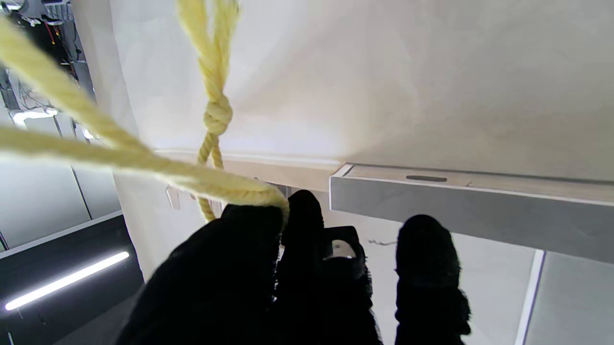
- depth to the spot at (255, 235) (mm): 71
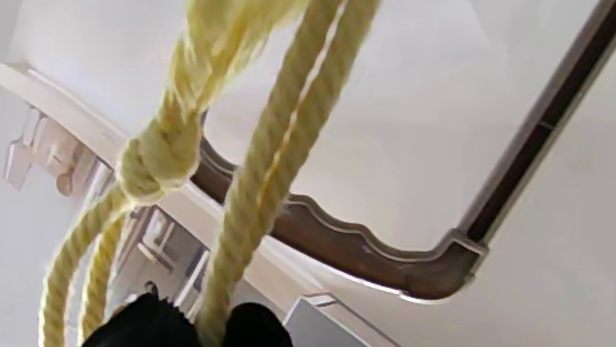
- depth to the spot at (474, 308) (mm): 454
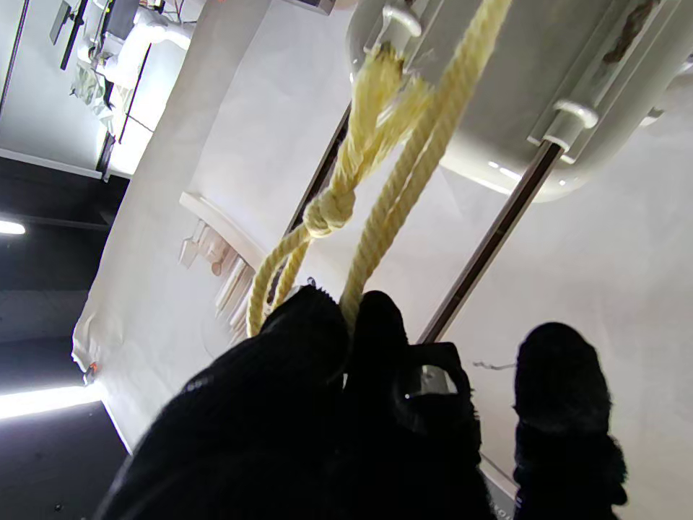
- depth to the spot at (567, 291) (mm): 419
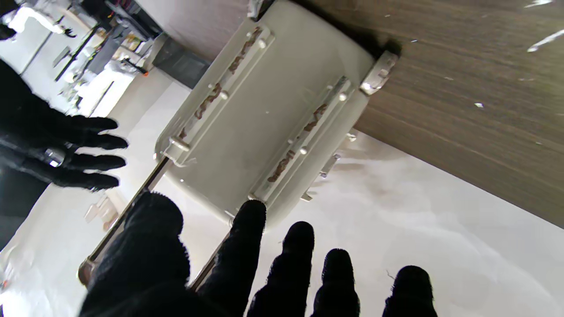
- depth to the spot at (274, 87) (mm): 262
